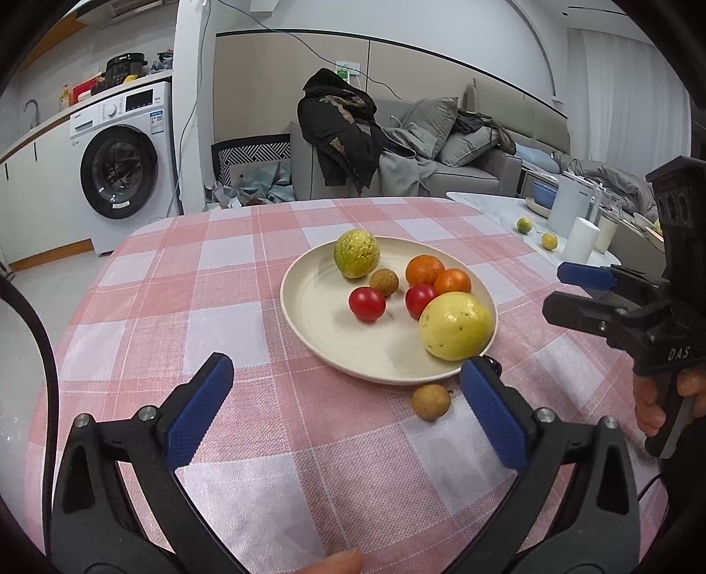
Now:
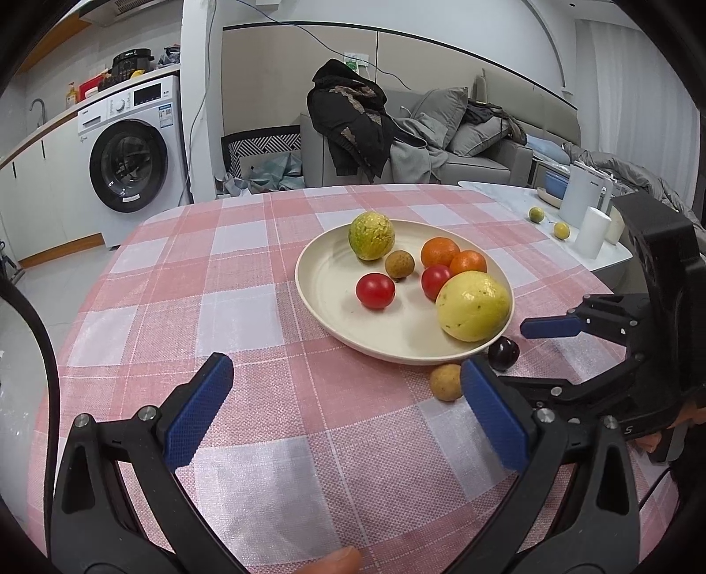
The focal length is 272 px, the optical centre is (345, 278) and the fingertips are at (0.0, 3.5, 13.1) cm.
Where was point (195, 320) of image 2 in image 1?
[183, 336]
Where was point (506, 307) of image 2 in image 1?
[488, 328]
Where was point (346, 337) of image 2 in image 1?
[329, 358]
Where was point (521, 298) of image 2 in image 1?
[505, 314]
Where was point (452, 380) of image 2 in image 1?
[434, 400]
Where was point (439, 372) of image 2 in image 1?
[421, 392]
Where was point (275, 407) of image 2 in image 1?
[261, 425]
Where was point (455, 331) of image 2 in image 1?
[437, 351]
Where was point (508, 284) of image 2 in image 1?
[492, 301]
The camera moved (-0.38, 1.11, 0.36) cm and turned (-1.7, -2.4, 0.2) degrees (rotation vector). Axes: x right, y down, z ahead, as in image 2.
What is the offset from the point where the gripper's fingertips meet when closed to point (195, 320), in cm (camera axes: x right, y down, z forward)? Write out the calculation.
In image 1: (183, 336)
Lens distortion: too large to triangulate
Estimated depth: about 24.4 cm
Right of the camera: about -15.3 cm
Down from the camera: about 4.2 cm
Offset = (right, down, depth) - fingertips = (-15.3, 4.2, 24.4) - (0.0, 3.5, 13.1) = (-15.3, 0.7, 11.3) cm
Between the fingers? no
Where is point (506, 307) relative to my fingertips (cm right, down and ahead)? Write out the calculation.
In image 1: (488, 328)
Lens distortion: too large to triangulate
Estimated depth: about 19.5 cm
Right of the camera: about 13.2 cm
Down from the camera: about 2.3 cm
Offset = (right, down, depth) - fingertips = (13.2, 2.3, 19.5) - (0.0, 3.5, 13.1) = (13.2, -1.2, 6.4) cm
Between the fingers? no
